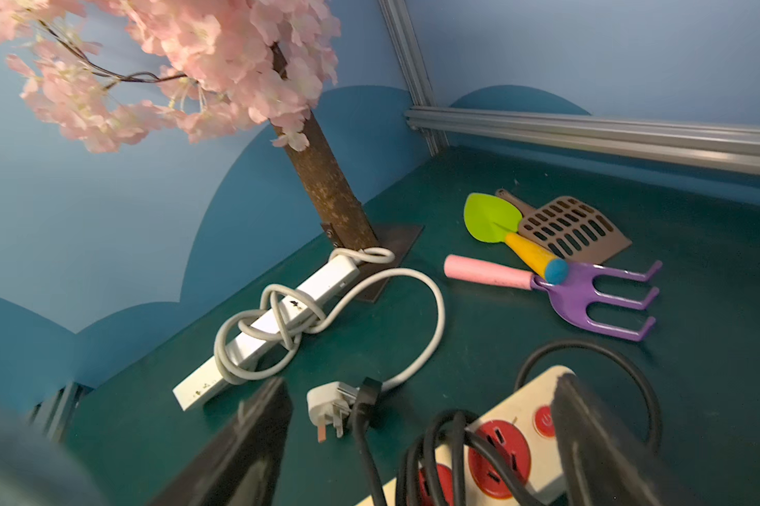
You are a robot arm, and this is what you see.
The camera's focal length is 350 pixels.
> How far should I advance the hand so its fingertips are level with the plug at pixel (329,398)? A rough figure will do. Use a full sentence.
The forward distance from the fingertips along the gripper's pointing direction to the plug at pixel (329,398) is 14 centimetres.
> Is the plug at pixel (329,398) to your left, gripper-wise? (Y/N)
Y
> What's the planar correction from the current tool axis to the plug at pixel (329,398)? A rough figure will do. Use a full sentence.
The sideways and vertical offset from the gripper's axis to the plug at pixel (329,398) is 8 centimetres left and 19 centimetres down.
